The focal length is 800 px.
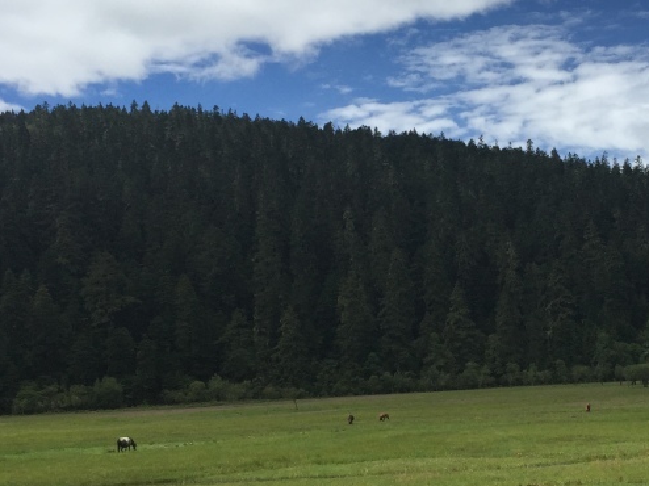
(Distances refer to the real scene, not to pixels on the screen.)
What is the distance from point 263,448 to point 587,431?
1105 inches

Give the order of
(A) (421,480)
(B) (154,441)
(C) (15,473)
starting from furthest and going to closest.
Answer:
(B) (154,441) > (C) (15,473) > (A) (421,480)

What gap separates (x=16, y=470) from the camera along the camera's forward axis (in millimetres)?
60671

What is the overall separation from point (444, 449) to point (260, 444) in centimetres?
1731

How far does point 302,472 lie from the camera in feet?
176

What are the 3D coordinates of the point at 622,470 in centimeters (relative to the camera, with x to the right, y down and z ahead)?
(1780, 1376, 4595)

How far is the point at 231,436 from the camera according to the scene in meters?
80.6

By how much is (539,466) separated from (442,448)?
13494 mm

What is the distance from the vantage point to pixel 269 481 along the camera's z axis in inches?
1993

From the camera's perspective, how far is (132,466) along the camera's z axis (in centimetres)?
5991

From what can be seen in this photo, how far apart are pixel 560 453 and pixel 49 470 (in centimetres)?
3577

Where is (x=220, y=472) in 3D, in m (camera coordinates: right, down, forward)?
(-6.73, 15.53, 56.18)

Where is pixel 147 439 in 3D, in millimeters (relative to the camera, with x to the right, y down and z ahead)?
(-16457, 18982, 81269)

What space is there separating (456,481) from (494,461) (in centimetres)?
873

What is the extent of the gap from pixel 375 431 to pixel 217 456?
19.7 m

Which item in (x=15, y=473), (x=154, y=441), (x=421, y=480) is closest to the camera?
(x=421, y=480)

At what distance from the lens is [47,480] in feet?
184

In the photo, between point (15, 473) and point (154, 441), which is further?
point (154, 441)

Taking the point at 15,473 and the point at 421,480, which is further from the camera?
the point at 15,473

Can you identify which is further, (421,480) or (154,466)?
(154,466)

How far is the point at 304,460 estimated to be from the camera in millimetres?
59823

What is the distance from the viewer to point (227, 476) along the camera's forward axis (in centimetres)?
5422

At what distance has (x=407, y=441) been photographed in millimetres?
68037
